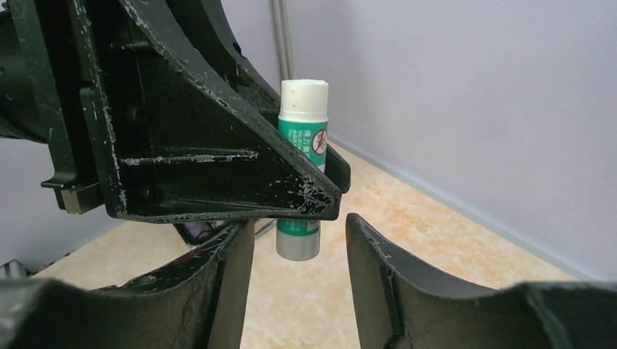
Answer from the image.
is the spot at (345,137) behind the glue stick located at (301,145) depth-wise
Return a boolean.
true
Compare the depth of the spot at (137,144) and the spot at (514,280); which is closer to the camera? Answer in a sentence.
The nearer to the camera, of the spot at (137,144) and the spot at (514,280), is the spot at (137,144).
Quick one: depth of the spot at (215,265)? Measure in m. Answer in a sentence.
The spot at (215,265) appears at a camera distance of 0.086 m.
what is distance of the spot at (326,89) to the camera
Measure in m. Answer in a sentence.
The distance between the lens and the spot at (326,89) is 0.115 m.
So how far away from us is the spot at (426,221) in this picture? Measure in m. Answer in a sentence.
Seen from the camera, the spot at (426,221) lies at a depth of 0.635 m.
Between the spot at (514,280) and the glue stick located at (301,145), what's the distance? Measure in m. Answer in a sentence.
The spot at (514,280) and the glue stick located at (301,145) sit about 0.578 m from each other.
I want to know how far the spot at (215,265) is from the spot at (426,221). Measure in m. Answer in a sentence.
The spot at (215,265) and the spot at (426,221) sit about 0.612 m from each other.
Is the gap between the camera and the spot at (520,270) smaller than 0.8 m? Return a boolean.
true
